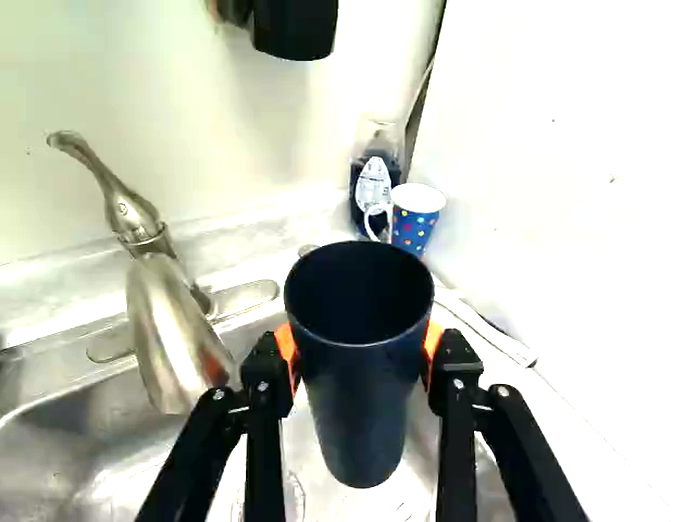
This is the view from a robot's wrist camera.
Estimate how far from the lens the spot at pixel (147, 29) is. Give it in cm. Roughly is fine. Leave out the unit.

26

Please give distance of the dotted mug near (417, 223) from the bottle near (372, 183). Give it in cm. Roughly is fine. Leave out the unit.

11

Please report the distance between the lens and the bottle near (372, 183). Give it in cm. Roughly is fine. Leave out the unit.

45

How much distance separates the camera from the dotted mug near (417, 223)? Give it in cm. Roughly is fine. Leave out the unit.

41

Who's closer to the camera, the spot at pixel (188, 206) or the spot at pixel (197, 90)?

spot at pixel (197, 90)

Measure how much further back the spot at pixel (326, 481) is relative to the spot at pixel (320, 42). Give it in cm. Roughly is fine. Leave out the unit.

17

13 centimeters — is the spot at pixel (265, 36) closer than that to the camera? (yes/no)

No.

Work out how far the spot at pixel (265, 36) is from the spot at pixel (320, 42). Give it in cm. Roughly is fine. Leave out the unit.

5

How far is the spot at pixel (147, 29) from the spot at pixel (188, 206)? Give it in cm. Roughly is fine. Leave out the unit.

21

